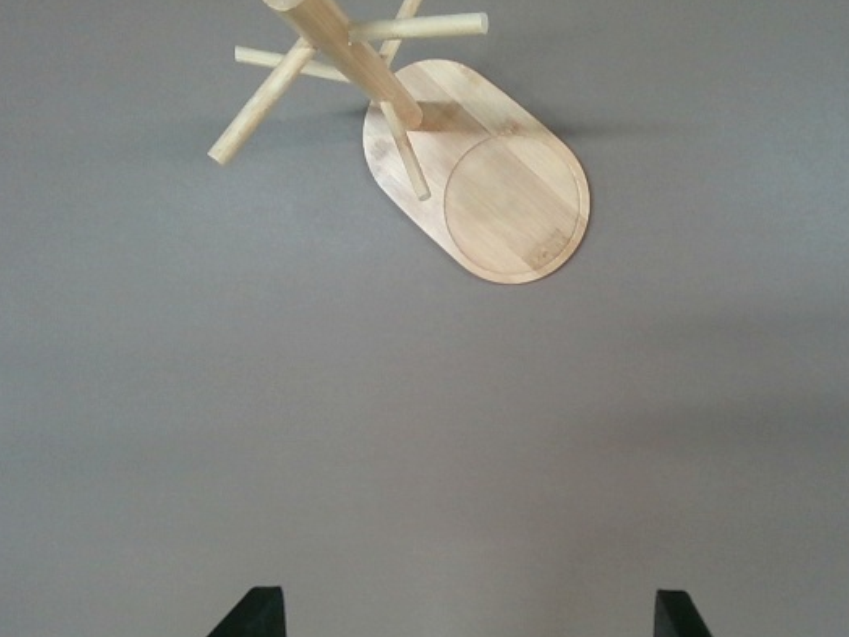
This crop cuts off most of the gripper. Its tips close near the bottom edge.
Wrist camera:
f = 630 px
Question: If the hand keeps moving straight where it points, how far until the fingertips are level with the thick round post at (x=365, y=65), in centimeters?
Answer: Looks like 23.4 cm.

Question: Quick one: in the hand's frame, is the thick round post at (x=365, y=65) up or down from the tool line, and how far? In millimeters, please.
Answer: The gripper's vertical error to the thick round post at (x=365, y=65), expressed in its own frame, is 238 mm up.

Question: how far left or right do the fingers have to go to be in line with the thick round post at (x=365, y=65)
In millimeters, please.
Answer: 77 mm to the left to line up with the thick round post at (x=365, y=65).

